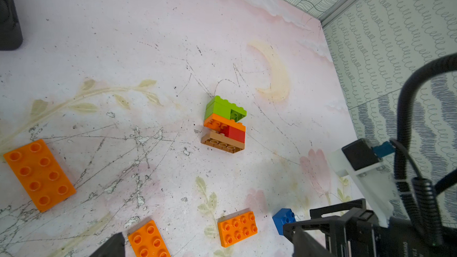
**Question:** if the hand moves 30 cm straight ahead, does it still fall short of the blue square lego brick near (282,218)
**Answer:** No.

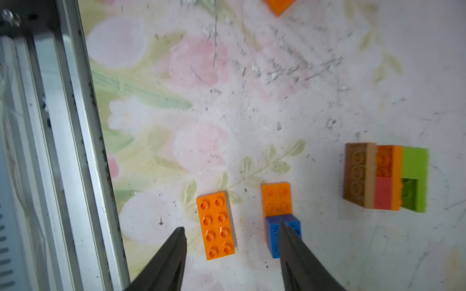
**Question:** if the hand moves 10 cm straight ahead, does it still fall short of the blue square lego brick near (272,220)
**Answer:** No.

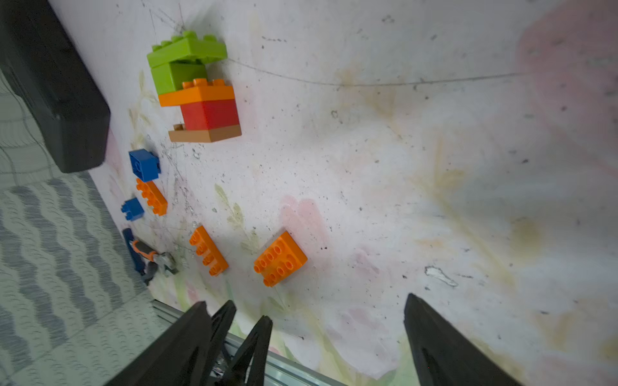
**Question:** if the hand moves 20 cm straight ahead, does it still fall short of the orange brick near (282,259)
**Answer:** No.

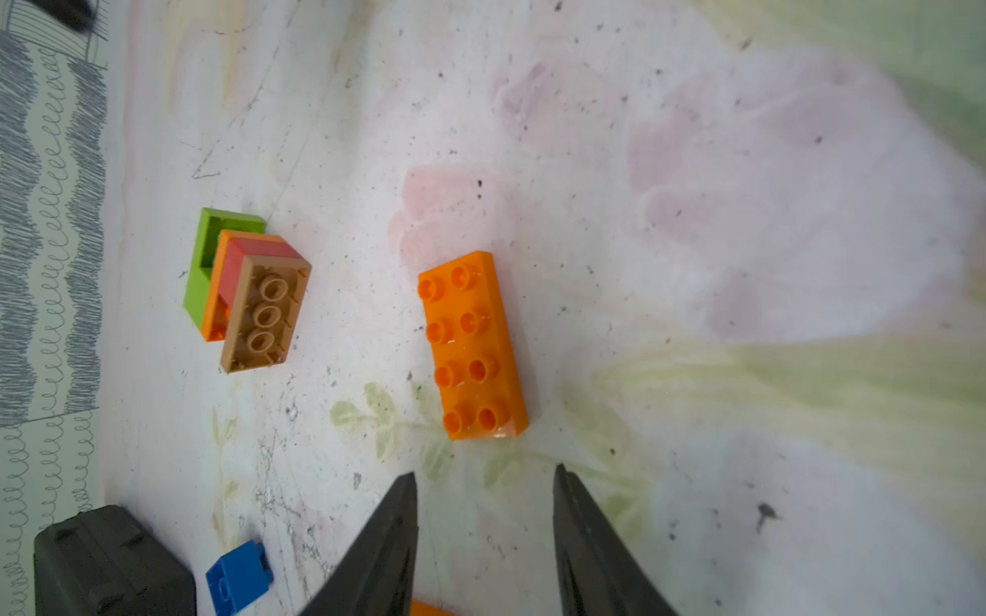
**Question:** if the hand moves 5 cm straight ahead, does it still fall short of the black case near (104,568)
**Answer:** Yes.

